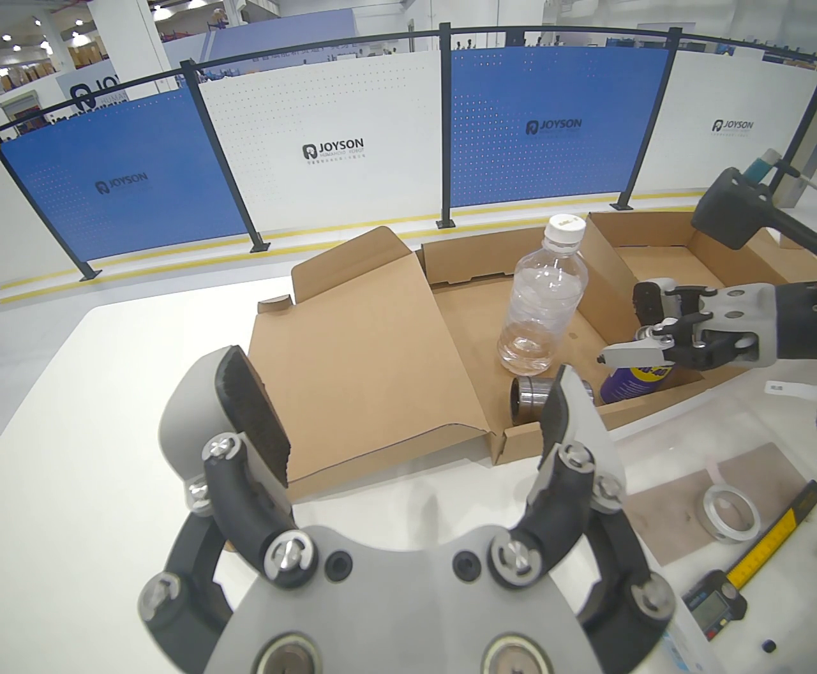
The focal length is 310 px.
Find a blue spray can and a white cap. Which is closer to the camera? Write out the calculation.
Blue spray can: at (628, 382), depth ≈ 29.5 cm
White cap: at (565, 228), depth ≈ 24.5 cm
Compare the depths: 24.5 < 29.5
Answer: white cap
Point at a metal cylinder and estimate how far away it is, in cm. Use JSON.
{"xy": [528, 392], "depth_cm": 29.7}
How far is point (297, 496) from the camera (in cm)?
28.1
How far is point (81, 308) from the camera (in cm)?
203.3
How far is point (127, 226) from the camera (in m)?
2.122
